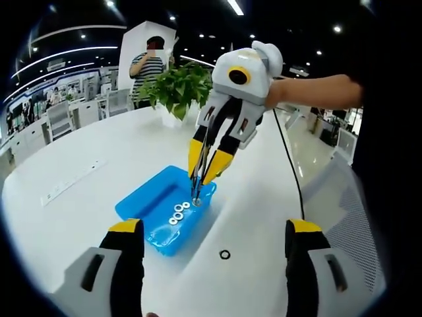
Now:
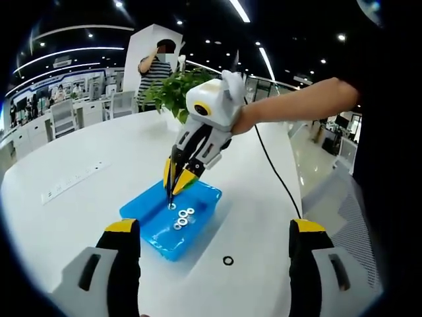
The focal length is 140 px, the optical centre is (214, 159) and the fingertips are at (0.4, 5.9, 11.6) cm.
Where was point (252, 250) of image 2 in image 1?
[250, 244]
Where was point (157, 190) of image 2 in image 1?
[153, 185]
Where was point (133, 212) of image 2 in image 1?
[129, 209]
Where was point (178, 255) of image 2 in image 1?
[174, 250]
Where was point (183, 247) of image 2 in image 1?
[179, 241]
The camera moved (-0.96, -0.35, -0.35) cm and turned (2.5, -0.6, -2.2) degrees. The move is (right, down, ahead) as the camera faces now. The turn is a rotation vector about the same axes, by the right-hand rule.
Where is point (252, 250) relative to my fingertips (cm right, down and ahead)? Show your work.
In image 1: (250, 244)
Lens distortion: too large to triangulate
Depth by eye ≈ 21.5 cm
Right of the camera ≈ 7.3 cm
Down from the camera ≈ 17.1 cm
From the fingertips = (right, down, depth) − fingertips = (7.3, 17.1, 21.5) − (0.4, 5.9, 11.6) = (6.9, 11.2, 9.9) cm
If I closed now, would that point be between the fingertips? no
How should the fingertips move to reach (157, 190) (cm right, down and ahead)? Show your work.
In image 1: (153, 185)
Lens distortion: small
Without the rotation = (153, 185) rotated by (-2.5, 0.6, 2.2) degrees = (153, 189)
Shift in x = 153 − 157 = -4 px, too small to triangulate
Depth by eye ≈ 26.8 cm
Right of the camera ≈ -11.6 cm
Down from the camera ≈ 6.4 cm
From the fingertips = (right, down, depth) − fingertips = (-11.6, 6.4, 26.8) − (0.4, 5.9, 11.6) = (-12.0, 0.5, 15.2) cm
If I closed now, would that point be between the fingertips? no
